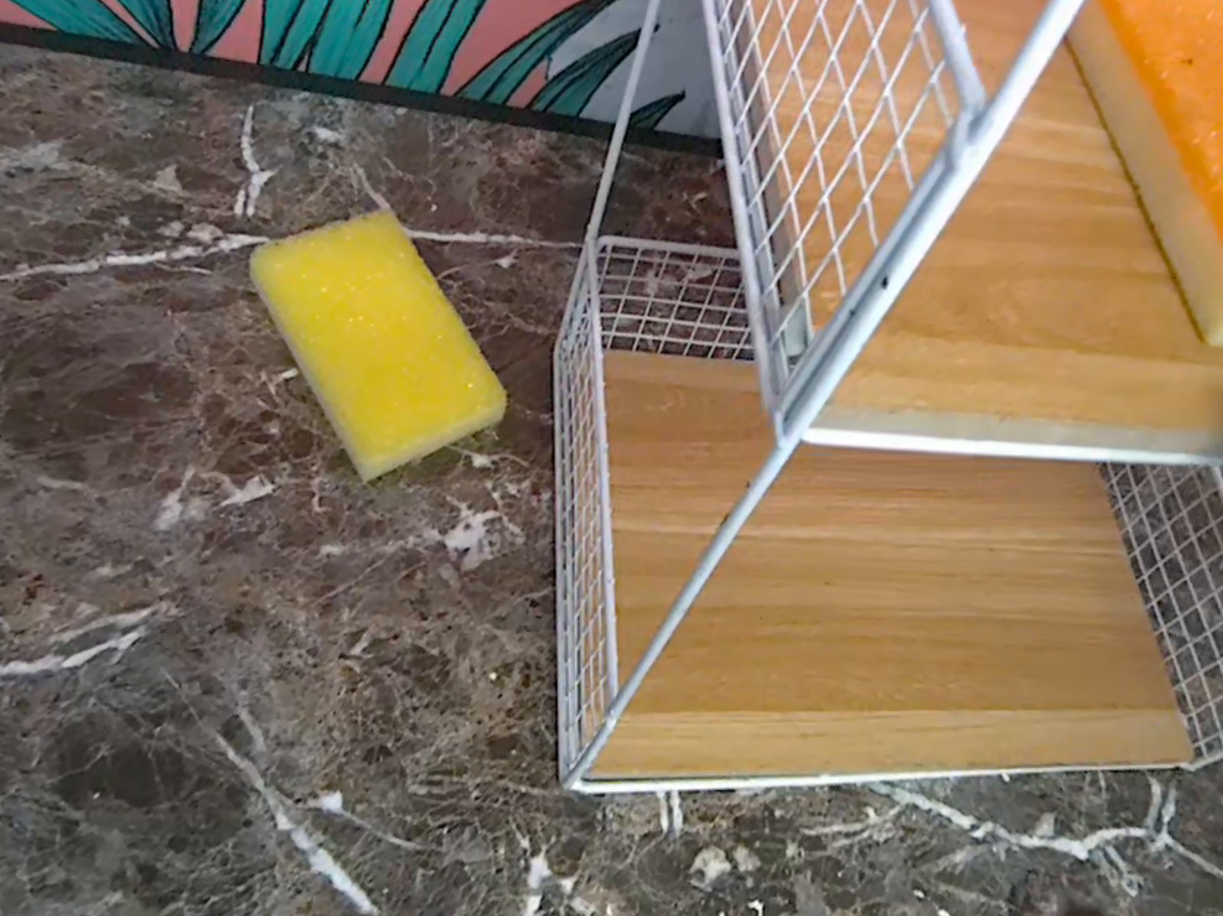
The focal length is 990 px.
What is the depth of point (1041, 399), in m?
0.213
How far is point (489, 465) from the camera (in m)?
0.451
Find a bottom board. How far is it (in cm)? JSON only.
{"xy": [920, 622], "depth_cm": 45.9}
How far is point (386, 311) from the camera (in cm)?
45.2
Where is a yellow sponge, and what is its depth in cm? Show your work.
Location: (373, 329)
Edge pixels: (318, 229), (439, 446)
Size in the image = sqrt((439 - 318)^2 + (446 - 229)^2) = 248 px
Physical size: about 11.8 cm
Depth = focal length * physical size / size in the image = 990 * 11.8 / 248 = 47.1 cm
